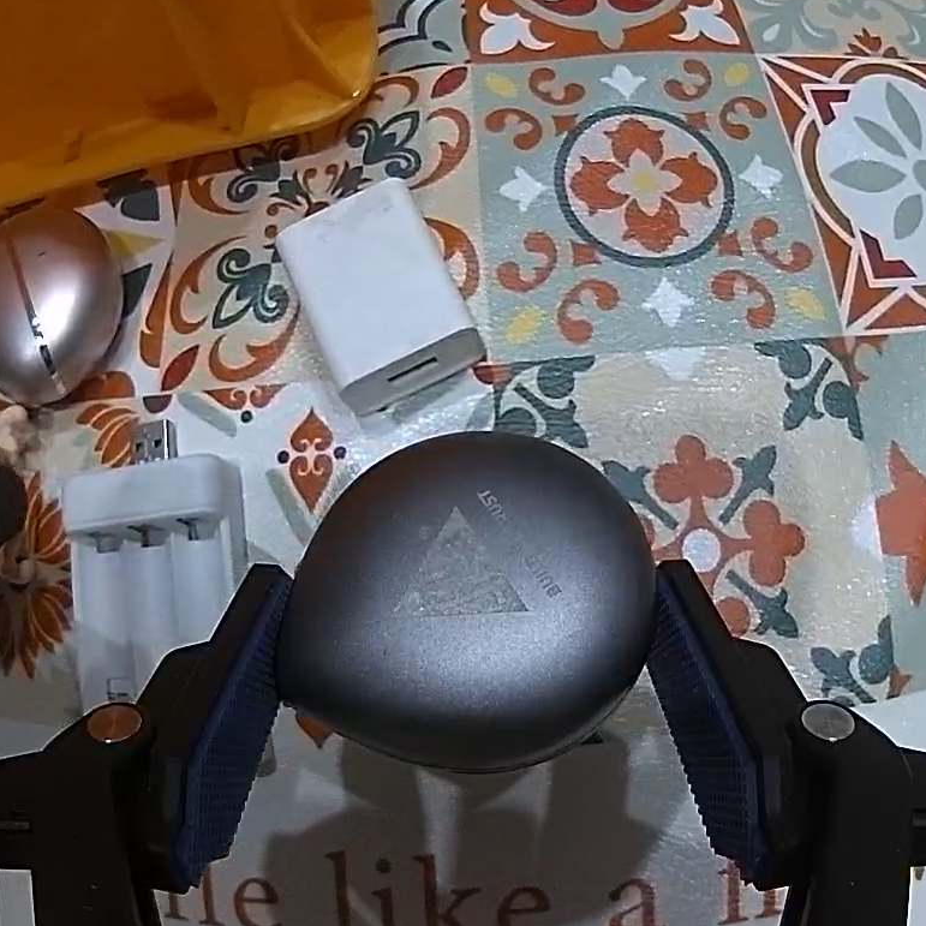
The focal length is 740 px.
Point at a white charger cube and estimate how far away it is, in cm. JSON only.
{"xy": [387, 315], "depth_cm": 16.7}
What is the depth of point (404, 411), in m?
0.183
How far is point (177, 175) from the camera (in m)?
0.216
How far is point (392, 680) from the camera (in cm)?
9.5
